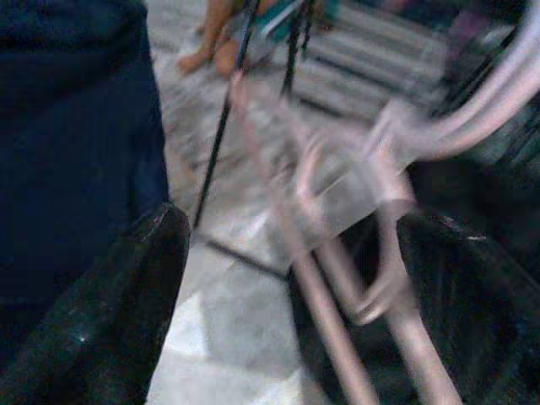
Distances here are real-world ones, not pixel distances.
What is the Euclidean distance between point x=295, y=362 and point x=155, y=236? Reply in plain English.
Straight line: 78.9 cm.
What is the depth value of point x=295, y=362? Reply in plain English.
77.0 cm, roughly.
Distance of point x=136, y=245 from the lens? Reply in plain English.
7.2 cm or so.
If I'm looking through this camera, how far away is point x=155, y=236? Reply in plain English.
It's 7.6 cm away.
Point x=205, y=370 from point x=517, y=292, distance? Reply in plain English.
About 77.7 cm apart.
